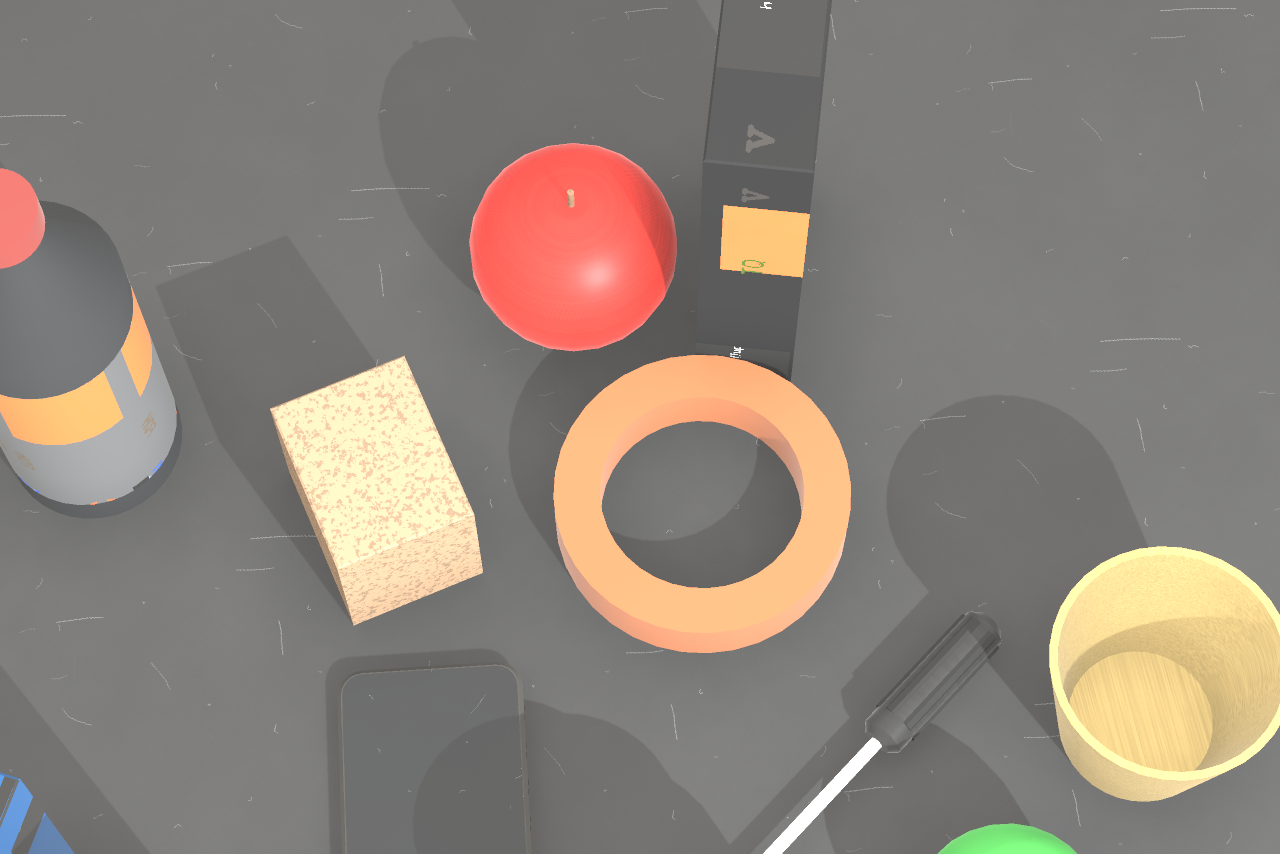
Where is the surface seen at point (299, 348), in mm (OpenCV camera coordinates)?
(-132, -30, 1160)

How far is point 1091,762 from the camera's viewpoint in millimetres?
1051

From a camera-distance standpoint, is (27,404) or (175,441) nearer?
(27,404)

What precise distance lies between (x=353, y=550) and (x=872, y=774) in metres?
0.207

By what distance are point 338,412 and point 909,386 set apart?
8.86 inches

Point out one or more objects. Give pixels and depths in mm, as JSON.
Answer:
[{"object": "screwdriver", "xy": [911, 705], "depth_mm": 1087}]

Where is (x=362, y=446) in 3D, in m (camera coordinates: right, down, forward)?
(-0.100, 0.007, 1.075)

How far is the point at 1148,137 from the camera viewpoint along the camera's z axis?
1193 millimetres

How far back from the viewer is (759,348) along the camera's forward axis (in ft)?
3.683

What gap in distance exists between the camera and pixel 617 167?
1.116 meters

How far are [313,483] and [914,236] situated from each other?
0.267 metres

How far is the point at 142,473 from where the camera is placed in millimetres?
1115

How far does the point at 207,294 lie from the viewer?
116.9 centimetres

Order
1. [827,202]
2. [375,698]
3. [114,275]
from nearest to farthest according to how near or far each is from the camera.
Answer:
[114,275]
[375,698]
[827,202]

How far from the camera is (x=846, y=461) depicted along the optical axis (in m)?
1.116

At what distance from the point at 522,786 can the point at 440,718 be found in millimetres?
40

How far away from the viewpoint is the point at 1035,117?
1197mm

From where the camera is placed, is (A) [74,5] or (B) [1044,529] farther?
(A) [74,5]
